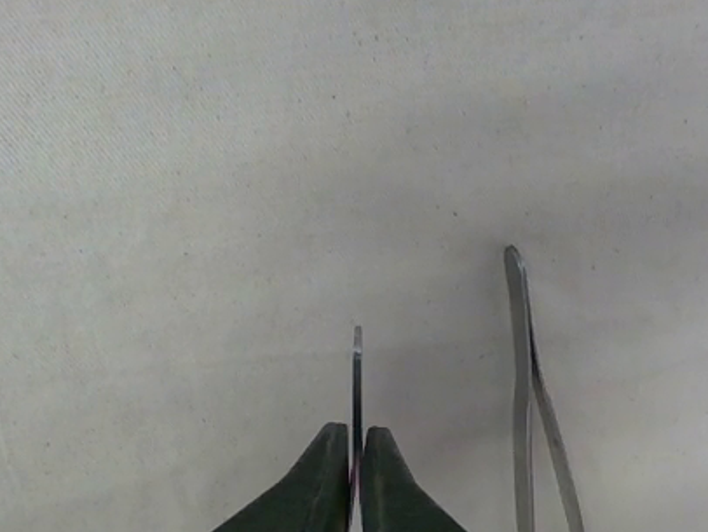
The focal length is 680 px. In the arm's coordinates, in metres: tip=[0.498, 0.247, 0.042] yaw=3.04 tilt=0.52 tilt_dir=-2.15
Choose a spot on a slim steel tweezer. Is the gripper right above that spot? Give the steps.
Slim steel tweezer: at (358, 384)
Going straight down, the gripper lands at: (343, 411)
Error right in the image ≈ 0.003 m
Error up in the image ≈ 0.007 m
Image right, in the arm's axes = (cos(yaw), sin(yaw)) = (cos(3.04), sin(3.04)) = (-0.995, 0.101)
Image up, in the arm's axes = (-sin(yaw), cos(yaw)) = (-0.101, -0.995)
Move = error right * image right + error up * image up = 0.003 * (-0.995, 0.101) + 0.007 * (-0.101, -0.995) = (-0.004, -0.007) m
Target = tip + move = (0.498, 0.247) + (-0.004, -0.007) = (0.494, 0.240) m
Distance to move = sqrt((-0.004)^2 + (-0.007)^2) = 0.008 m
Lined up (within 0.02 m)? 0.008 < 0.02, so yes
